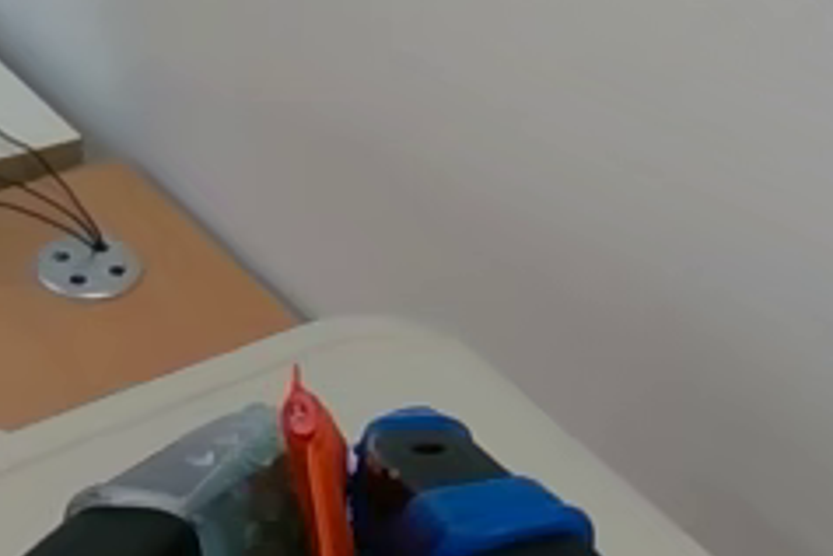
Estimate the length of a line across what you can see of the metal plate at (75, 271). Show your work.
True size ≈ 7.3 cm
Edges: (36, 269), (141, 269)
Size in the image = 141 - 36 = 105 px
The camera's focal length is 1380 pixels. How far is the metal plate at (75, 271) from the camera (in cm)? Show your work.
Distance = focal length · true size / size in the image = 1380 · 7.3 / 105 = 95.9 cm
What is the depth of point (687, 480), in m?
0.756
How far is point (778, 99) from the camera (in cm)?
62.3
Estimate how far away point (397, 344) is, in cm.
63.3
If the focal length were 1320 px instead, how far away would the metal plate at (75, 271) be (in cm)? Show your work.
Distance = focal length · true size / size in the image = 1320 · 7.3 / 105 = 91.8 cm
